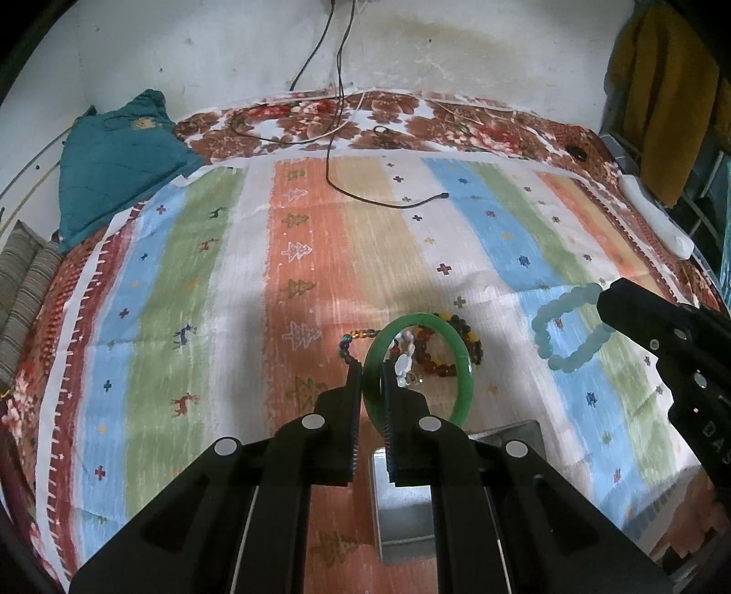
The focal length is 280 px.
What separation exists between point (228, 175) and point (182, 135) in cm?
34.4

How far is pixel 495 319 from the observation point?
323mm

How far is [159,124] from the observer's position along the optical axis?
502 millimetres

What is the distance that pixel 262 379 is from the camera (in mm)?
259

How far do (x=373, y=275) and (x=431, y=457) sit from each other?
0.296 meters

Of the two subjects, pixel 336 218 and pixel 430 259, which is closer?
pixel 430 259

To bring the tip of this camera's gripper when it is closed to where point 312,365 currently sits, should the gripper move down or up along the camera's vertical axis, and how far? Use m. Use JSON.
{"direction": "down", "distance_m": 0.030}

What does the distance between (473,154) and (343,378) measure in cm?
64.9

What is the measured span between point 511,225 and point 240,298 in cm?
45.1

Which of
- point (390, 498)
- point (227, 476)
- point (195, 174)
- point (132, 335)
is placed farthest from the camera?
point (195, 174)

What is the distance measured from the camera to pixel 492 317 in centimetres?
32.4

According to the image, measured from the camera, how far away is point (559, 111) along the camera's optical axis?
2.509ft

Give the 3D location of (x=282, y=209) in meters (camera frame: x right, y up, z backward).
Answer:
(-0.143, 0.149, -0.419)

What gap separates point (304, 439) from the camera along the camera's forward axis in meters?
0.070

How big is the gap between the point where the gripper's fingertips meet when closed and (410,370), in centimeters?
16.1

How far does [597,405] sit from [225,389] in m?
0.439

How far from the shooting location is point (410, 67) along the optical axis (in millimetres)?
660

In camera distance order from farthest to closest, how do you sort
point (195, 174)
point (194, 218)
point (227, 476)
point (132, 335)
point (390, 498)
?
point (195, 174)
point (194, 218)
point (132, 335)
point (390, 498)
point (227, 476)

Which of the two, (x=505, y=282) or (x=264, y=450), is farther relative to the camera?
(x=505, y=282)

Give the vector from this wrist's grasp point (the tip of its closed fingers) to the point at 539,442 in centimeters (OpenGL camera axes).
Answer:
(14.0, -8.2, -5.0)

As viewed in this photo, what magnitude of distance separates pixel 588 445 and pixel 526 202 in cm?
48.5

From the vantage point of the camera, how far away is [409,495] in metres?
0.202

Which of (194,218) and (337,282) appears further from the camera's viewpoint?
(194,218)

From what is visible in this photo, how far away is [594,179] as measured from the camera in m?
0.693

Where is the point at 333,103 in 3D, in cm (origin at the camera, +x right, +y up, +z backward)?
(-11.1, 58.9, -68.1)

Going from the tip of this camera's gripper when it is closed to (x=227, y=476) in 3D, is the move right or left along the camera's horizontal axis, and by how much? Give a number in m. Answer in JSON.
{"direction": "left", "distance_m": 0.035}

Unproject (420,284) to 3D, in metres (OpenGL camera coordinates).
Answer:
(0.062, 0.021, -0.349)
